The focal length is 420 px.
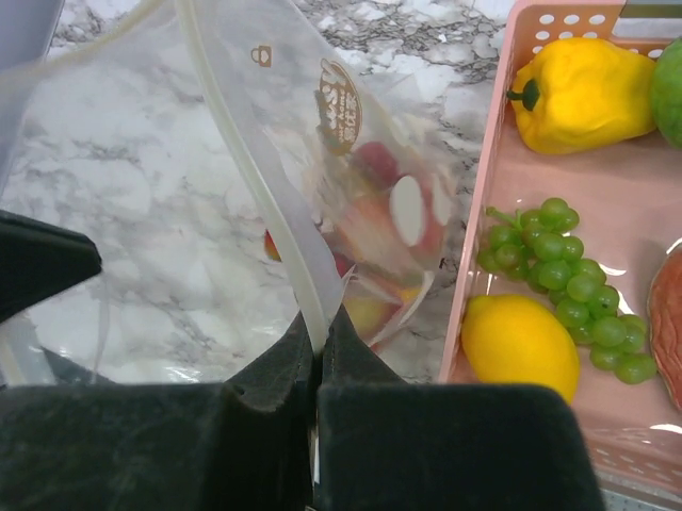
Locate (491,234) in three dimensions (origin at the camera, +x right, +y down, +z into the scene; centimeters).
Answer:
(11.0, -1.8, 31.2)

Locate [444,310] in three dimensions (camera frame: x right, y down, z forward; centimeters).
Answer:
(8.1, 4.2, 33.7)

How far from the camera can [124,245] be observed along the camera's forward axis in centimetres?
43.6

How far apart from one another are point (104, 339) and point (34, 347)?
3.91 inches

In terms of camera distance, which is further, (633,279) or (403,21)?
(403,21)

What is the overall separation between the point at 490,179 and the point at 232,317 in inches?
10.03

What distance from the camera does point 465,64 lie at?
0.354 metres

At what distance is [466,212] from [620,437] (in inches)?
7.72

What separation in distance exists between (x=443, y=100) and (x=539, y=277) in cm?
17.4

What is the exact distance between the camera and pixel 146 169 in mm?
437

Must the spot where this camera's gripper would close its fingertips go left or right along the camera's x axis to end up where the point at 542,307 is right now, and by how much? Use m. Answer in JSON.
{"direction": "right", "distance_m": 0.137}

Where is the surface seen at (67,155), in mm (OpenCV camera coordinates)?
(-316, -117, 472)

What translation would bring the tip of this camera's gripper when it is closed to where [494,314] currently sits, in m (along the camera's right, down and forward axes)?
(0.103, 0.017, 0.121)

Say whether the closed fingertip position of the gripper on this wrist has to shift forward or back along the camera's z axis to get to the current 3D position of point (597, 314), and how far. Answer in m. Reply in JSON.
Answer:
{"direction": "forward", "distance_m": 0.111}

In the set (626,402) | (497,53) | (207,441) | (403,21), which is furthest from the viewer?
(403,21)

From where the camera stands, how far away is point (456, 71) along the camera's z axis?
1.165 feet

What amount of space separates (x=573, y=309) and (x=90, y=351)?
45.2cm

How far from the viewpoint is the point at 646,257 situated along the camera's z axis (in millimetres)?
299

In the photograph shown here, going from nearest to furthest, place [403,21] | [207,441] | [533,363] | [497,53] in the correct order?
[207,441] < [533,363] < [497,53] < [403,21]

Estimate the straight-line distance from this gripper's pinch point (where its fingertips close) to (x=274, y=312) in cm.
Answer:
23.9

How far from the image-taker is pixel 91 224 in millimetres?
452

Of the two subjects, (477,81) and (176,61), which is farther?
(176,61)

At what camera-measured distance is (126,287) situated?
1.409 feet

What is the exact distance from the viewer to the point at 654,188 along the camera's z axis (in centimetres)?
30.1

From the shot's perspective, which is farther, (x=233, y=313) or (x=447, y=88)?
(x=233, y=313)

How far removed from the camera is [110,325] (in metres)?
0.430

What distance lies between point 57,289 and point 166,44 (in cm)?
39.7
